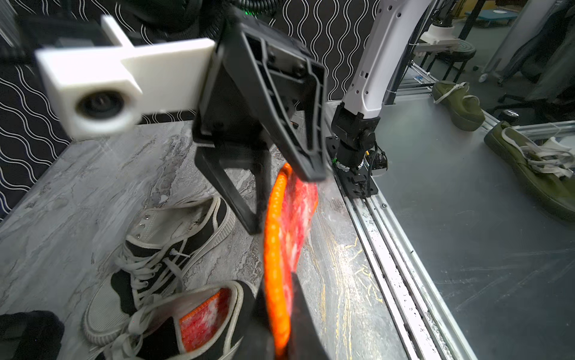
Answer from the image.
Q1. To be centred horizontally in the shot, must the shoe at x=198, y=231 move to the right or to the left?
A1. right

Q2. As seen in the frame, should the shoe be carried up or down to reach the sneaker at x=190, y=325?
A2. down

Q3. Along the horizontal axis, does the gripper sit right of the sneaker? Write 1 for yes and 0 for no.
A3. 1

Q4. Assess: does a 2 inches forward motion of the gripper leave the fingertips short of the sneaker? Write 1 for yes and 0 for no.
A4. 1

